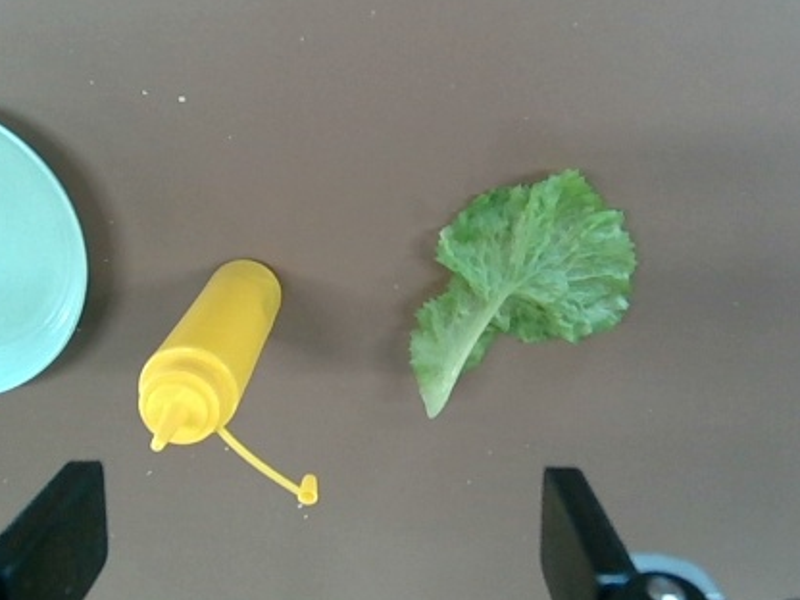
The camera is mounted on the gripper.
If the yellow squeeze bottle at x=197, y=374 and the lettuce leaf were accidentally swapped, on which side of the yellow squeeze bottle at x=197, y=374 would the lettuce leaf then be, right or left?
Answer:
left
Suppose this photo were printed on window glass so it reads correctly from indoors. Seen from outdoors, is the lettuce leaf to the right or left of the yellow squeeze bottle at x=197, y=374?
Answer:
left
